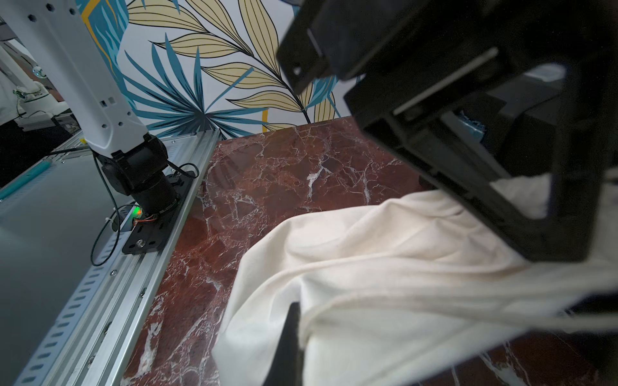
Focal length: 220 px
### How much farther into the scene does the spot at pixel (64, 236) lie than the spot at pixel (552, 252)?
Approx. 35.4 cm.

### Give me the range from the camera to the spot at pixel (88, 359).
Approx. 26.4 cm.

### What distance separates the spot at pixel (288, 58) from the camera?
Approx. 6.5 cm.

### How far does the camera sit from the spot at pixel (340, 158)?
Approx. 47.0 cm.

